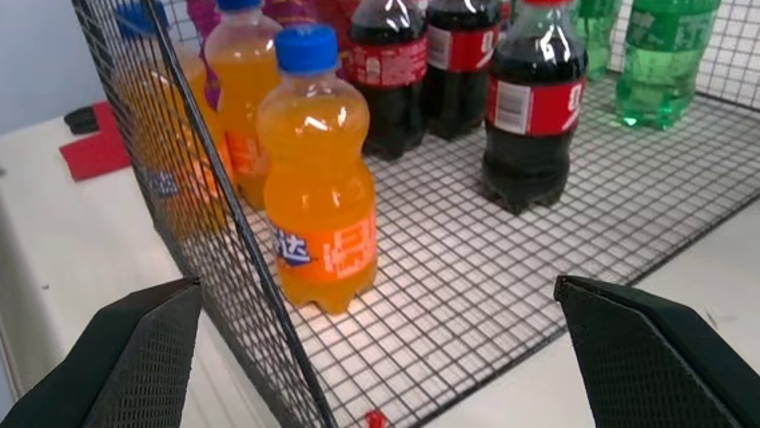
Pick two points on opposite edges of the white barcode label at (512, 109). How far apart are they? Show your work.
True size ≈ 2.8 cm
Endpoints: (510, 131), (515, 86)
Size in pixels = √((515 - 510)² + (131 - 86)²) = 45 px
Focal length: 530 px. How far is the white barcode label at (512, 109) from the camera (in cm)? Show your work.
Distance from the camera = focal length · true size / size in pixels = 530 · 2.8 / 45 = 33.0 cm
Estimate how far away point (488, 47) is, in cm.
40.6
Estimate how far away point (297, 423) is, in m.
0.244
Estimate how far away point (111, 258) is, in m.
0.372
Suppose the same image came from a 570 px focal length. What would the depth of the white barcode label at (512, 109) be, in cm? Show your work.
Distance from the camera = focal length · true size / size in pixels = 570 · 2.8 / 45 = 35.5 cm
